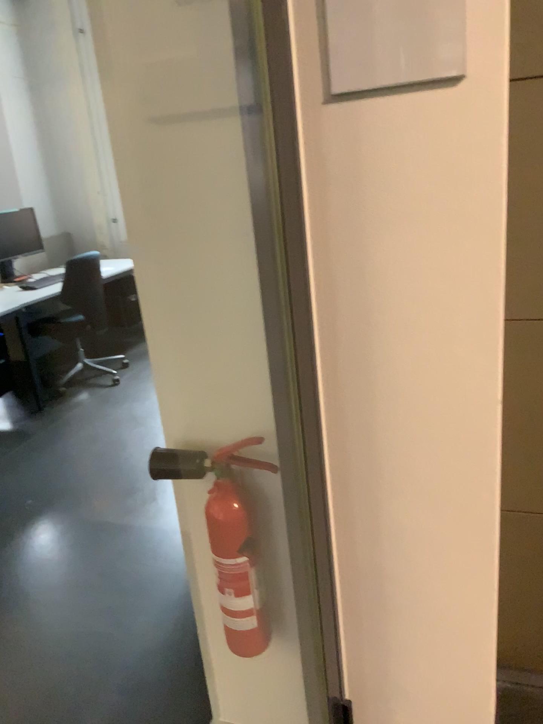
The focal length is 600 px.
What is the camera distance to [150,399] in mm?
2426

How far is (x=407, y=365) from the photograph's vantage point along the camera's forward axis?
1.12m

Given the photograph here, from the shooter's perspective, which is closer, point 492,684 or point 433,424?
point 433,424

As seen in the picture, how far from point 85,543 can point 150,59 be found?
6.81 ft

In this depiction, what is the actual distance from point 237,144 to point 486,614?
41.8 inches

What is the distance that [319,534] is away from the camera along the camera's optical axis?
1297mm

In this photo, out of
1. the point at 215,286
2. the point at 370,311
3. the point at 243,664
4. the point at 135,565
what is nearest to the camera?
the point at 370,311

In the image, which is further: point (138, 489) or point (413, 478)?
point (138, 489)

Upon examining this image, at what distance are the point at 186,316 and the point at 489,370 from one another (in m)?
0.59

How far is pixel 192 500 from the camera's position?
1375 millimetres

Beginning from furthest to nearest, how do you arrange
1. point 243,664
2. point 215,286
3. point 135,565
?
1. point 135,565
2. point 243,664
3. point 215,286

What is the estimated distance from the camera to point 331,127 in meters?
1.02

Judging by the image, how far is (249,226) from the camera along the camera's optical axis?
112 centimetres

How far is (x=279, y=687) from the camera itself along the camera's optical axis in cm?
150

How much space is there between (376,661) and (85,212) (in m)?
1.75

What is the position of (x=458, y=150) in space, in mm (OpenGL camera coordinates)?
(302, 328, -972)

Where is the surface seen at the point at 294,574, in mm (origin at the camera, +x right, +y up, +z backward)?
(50, -460, -1265)

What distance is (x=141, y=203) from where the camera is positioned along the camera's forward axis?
3.89 ft

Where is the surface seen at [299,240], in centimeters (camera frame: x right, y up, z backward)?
(5, 20, -108)

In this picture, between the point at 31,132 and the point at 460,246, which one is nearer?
the point at 460,246

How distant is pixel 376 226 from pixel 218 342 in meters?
0.39

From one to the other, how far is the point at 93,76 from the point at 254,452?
1504 mm

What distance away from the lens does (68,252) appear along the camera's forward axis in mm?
2322
